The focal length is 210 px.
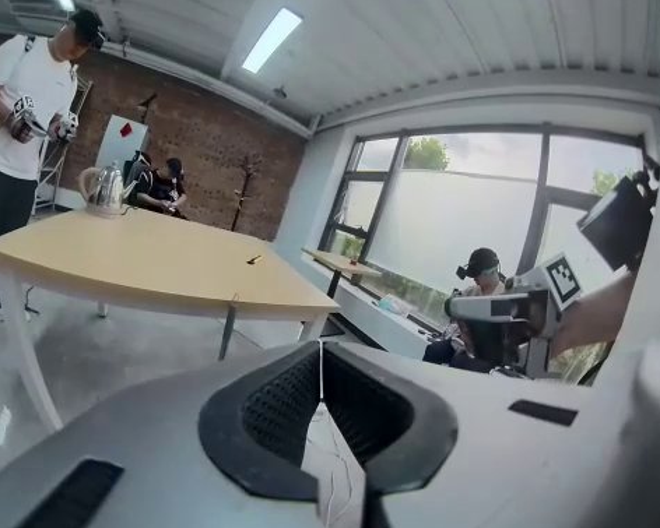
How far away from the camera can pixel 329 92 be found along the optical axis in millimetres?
2316

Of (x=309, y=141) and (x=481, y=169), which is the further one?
(x=309, y=141)

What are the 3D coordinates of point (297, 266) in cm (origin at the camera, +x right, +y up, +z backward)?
(-48.7, -3.5, -311.9)

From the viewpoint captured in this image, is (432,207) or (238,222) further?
(238,222)

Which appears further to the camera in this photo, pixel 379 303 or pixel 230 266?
pixel 379 303

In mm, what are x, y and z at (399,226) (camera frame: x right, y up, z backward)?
(760, 398, -2242)

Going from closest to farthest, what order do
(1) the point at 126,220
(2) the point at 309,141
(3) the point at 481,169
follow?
(1) the point at 126,220
(3) the point at 481,169
(2) the point at 309,141

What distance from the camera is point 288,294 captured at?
0.629 m

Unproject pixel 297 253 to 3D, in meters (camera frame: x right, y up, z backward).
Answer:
(-0.496, 0.156, -3.164)

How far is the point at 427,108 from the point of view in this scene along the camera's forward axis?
173.5 cm

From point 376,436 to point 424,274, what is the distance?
2110 mm

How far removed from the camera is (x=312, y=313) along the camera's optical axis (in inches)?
24.05

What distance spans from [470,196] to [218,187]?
326.6 cm

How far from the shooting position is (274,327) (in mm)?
1715

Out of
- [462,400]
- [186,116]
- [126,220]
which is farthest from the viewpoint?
[186,116]

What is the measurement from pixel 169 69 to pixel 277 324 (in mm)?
3464

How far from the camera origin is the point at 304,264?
300.8cm

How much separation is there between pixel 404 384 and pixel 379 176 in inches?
108.46

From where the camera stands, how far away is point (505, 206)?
4.766 feet

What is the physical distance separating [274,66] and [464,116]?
2.249 meters

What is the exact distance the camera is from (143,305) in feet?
1.107

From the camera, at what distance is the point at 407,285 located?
82.99 inches

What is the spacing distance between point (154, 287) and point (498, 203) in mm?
2186
